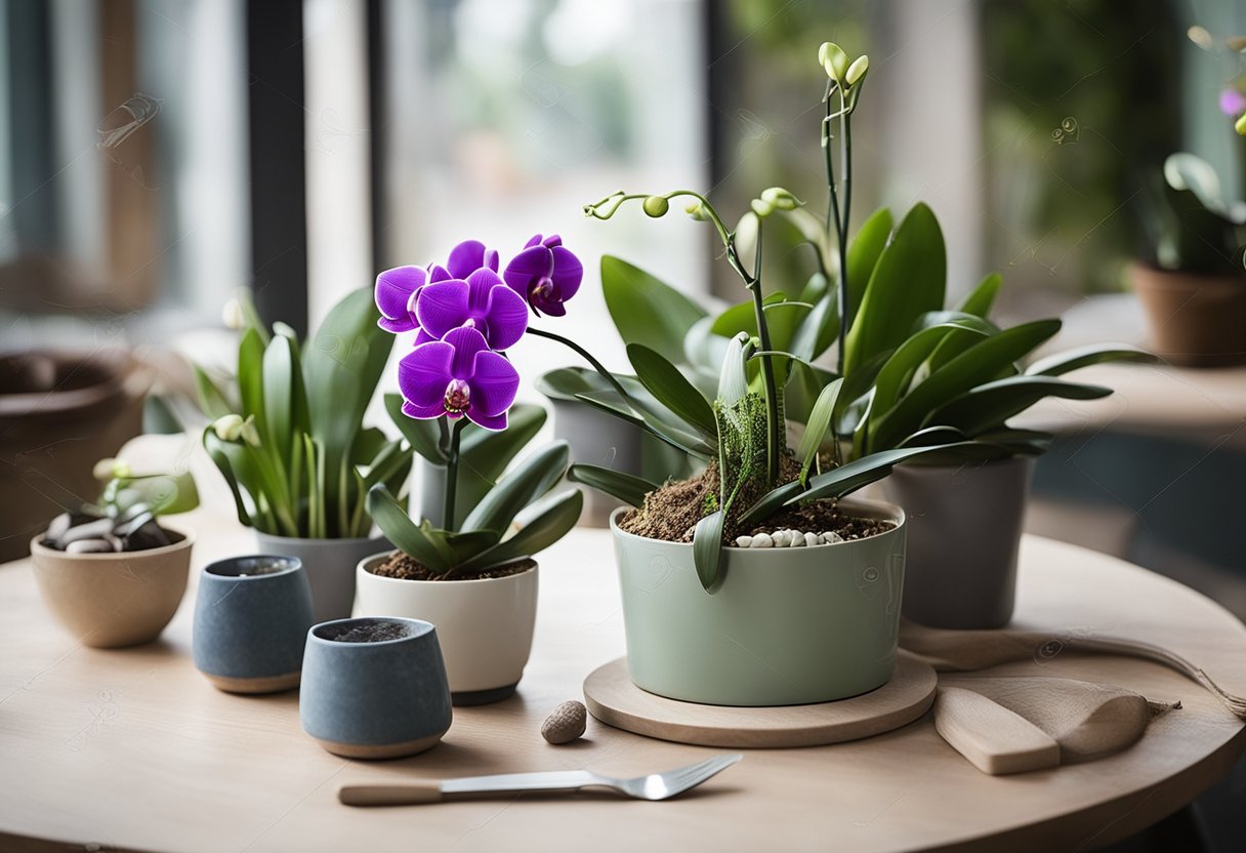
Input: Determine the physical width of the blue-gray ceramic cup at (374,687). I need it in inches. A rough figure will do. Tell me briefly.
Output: 3 in, roughly.
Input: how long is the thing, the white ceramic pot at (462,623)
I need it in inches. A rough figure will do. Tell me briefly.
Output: It comes to about 4 in.
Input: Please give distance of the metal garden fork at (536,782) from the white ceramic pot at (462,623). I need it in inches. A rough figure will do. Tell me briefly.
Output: ~6 in
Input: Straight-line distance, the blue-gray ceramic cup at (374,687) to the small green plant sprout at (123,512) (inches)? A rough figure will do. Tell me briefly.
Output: Approximately 13 in.
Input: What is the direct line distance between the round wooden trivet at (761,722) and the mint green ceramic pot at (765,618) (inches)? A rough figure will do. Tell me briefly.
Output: Best guess: 2 in.
